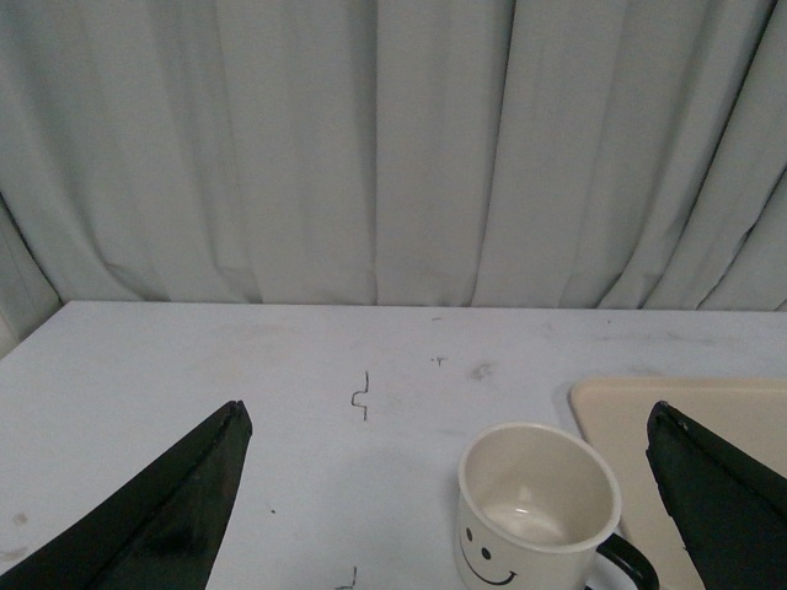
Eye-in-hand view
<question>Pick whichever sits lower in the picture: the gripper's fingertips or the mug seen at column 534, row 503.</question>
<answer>The mug seen at column 534, row 503.</answer>
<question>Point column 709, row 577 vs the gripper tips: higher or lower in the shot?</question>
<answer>Lower.</answer>
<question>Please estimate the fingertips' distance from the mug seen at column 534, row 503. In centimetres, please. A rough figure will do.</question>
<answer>About 31 centimetres.</answer>
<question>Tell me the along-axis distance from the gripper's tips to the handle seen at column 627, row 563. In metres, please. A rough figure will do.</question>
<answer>About 0.08 metres.</answer>
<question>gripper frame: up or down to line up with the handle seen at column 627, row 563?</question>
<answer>Down.</answer>
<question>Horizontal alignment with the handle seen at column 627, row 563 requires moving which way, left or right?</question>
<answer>Right.</answer>
